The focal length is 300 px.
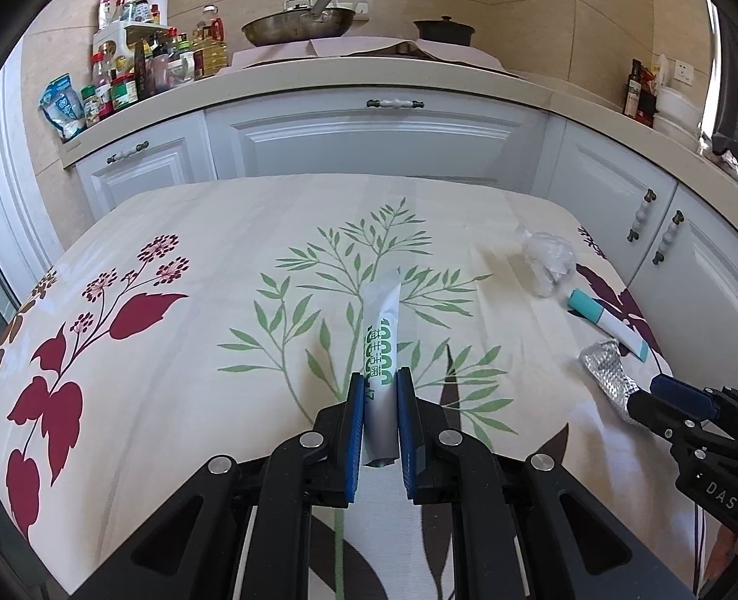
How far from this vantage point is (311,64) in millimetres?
428

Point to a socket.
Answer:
[683,72]

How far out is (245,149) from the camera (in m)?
0.537

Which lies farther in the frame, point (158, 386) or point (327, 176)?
point (327, 176)

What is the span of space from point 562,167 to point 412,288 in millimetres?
660

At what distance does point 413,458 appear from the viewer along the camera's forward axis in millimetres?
70

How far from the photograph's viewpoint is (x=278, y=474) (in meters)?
0.061

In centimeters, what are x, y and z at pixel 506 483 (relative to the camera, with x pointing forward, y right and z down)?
(6.1, 3.5, 4.8)

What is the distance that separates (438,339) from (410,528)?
114 mm

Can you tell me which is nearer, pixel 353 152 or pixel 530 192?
pixel 353 152

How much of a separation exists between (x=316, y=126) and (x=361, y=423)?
0.599 m

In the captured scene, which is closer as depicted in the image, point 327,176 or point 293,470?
point 293,470

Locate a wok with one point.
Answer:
(297,26)

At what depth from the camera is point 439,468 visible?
6.8cm

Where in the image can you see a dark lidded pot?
(444, 30)

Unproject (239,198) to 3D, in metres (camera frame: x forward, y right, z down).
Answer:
(0.346, -0.168, -0.131)

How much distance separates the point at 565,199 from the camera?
59.7 cm

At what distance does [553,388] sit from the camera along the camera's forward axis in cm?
15.5

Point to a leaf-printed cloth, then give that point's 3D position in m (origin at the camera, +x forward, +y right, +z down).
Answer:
[204, 282], at (0.226, -0.138, -0.015)

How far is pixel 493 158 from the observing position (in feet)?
2.111

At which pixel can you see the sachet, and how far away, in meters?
(380, 331), 0.127 meters

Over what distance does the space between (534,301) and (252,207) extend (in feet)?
1.017
